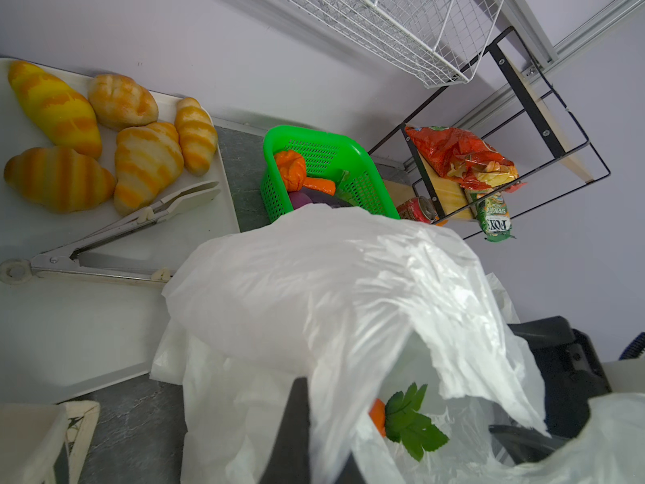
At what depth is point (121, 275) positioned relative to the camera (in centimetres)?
27.9

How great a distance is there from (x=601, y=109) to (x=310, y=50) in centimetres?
66.0

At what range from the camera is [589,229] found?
2.166ft

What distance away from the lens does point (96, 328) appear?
10.72 inches

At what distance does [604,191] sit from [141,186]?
2.972ft

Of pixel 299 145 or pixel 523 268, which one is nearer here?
pixel 299 145

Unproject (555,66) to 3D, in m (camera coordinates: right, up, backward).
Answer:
(0.553, 0.392, -0.681)

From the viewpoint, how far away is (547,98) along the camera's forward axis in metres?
0.647

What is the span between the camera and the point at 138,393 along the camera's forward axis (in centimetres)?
27.9

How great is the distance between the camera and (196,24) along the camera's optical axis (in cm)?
36.4

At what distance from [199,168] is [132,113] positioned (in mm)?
103

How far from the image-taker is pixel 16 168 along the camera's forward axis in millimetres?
255

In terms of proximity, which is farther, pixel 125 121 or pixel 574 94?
pixel 574 94

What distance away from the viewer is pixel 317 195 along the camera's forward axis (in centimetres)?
50.5

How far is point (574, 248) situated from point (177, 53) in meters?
0.897

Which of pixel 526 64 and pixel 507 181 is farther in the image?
pixel 526 64

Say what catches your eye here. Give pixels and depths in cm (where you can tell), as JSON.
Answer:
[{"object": "white plastic bag", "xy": [312, 293]}, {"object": "green basket", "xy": [315, 157], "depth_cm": 52.9}]

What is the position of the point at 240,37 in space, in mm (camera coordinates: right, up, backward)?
(-125, 288, -400)
